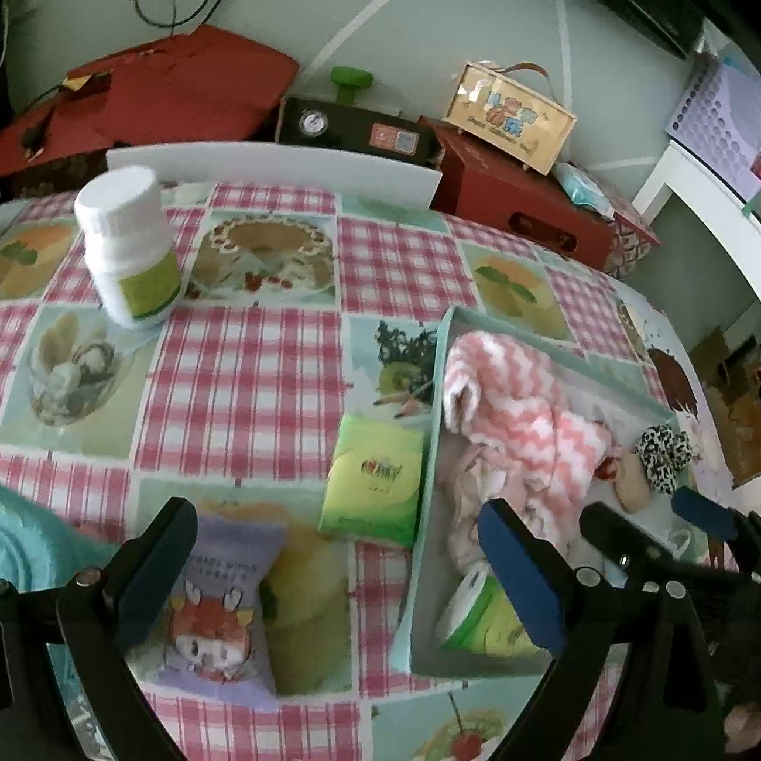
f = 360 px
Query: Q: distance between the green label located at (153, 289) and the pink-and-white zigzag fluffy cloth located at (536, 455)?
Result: 0.256 m
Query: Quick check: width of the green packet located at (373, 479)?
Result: 0.046 m
